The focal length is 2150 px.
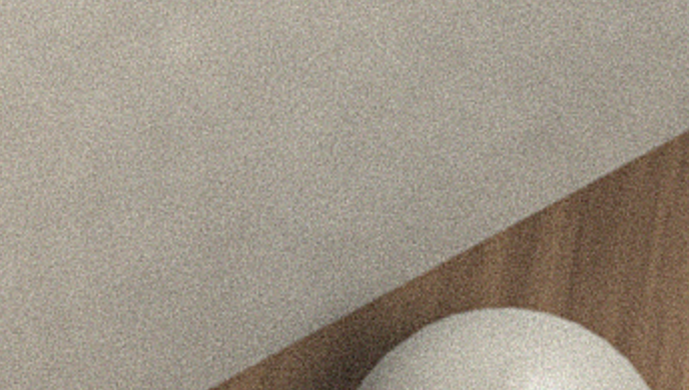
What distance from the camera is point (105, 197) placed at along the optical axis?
351mm

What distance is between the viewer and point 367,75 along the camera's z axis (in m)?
0.37

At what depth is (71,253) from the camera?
35.6cm

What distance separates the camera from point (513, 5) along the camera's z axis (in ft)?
1.26
